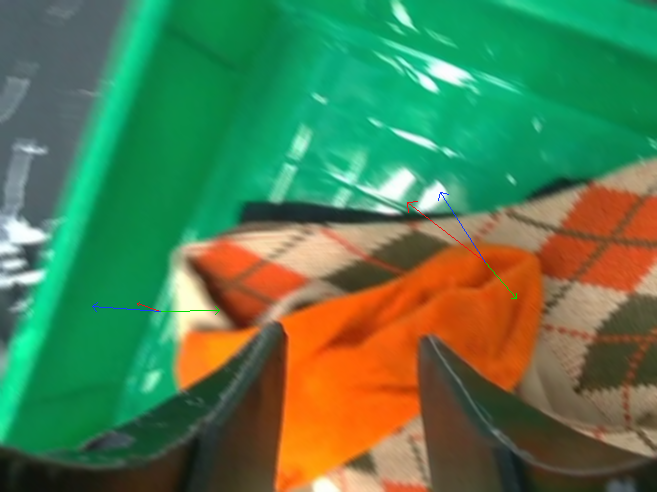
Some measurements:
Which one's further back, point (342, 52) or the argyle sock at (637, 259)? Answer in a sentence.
It would be point (342, 52).
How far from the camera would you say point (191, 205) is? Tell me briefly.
235 millimeters from the camera.
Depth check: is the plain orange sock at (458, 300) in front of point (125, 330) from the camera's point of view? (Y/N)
Y
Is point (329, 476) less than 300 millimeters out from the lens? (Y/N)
Y
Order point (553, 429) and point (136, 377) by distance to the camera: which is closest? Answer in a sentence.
It's point (553, 429).
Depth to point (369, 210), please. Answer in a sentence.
Point (369, 210) sits about 206 millimeters away.
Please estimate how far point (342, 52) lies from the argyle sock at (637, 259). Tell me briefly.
Around 136 millimeters, point to point.
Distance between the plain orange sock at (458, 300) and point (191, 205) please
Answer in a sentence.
It's about 130 millimeters.
